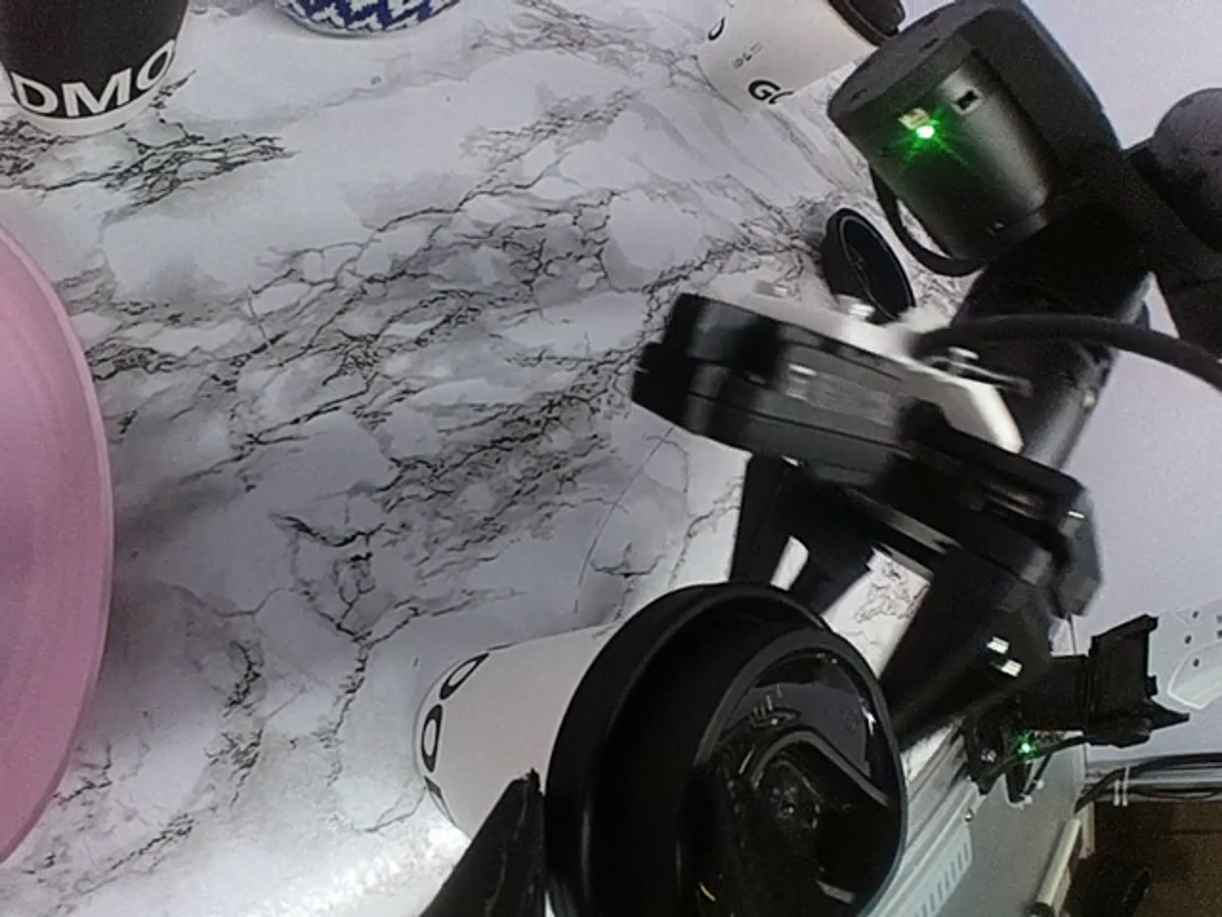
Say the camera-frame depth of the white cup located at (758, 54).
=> 12.8in
